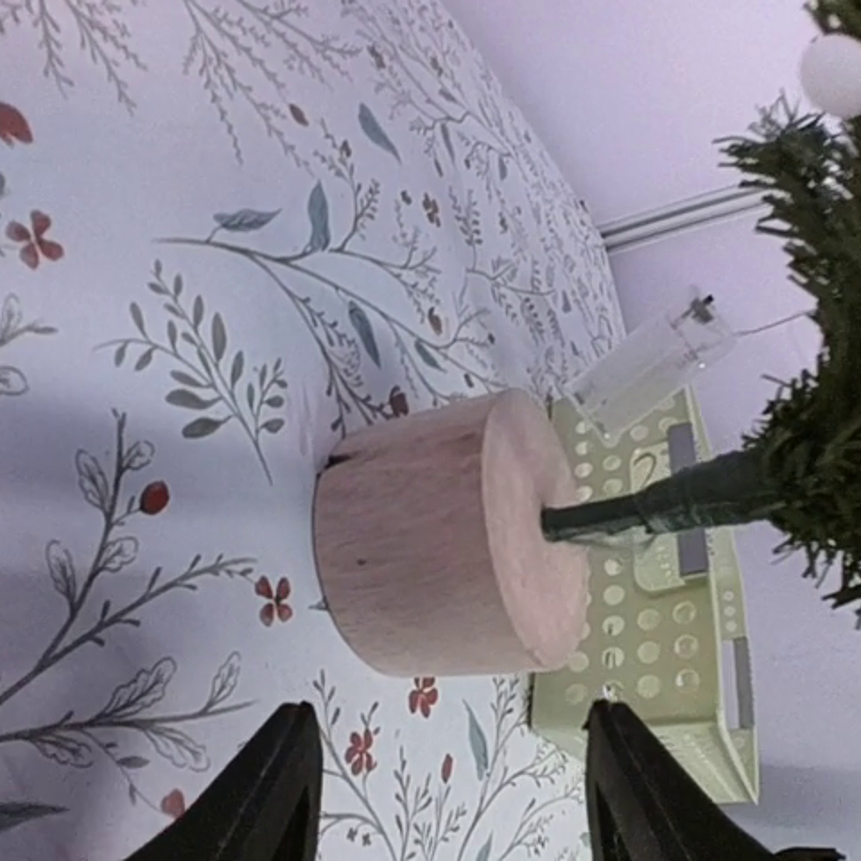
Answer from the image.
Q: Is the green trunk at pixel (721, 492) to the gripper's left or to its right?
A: It's right for the green trunk at pixel (721, 492).
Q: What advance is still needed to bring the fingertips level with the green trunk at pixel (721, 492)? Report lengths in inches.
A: About 2.0 in along the axis.
